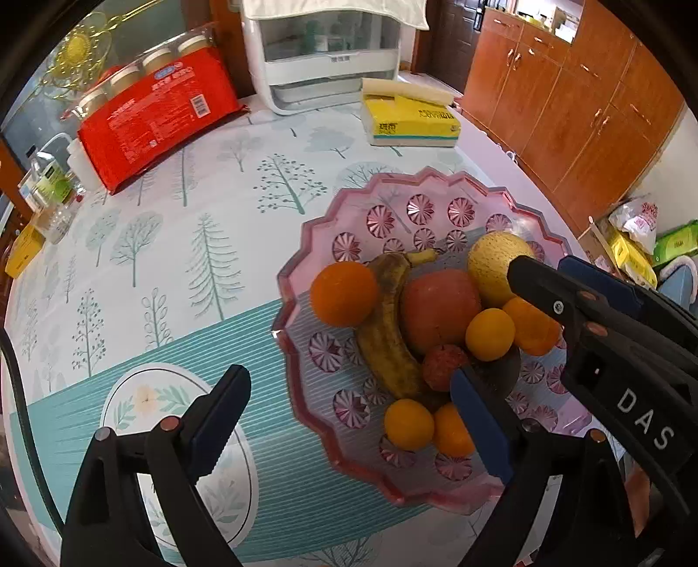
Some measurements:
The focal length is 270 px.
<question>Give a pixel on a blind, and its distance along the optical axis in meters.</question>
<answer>There isn't a blind in this view.</answer>
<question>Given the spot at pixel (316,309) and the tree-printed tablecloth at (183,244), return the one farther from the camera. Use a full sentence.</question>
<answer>Of the spot at pixel (316,309) and the tree-printed tablecloth at (183,244), the more remote from the camera is the tree-printed tablecloth at (183,244).</answer>
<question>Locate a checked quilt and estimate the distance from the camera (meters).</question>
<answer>This photo doesn't show any checked quilt.</answer>
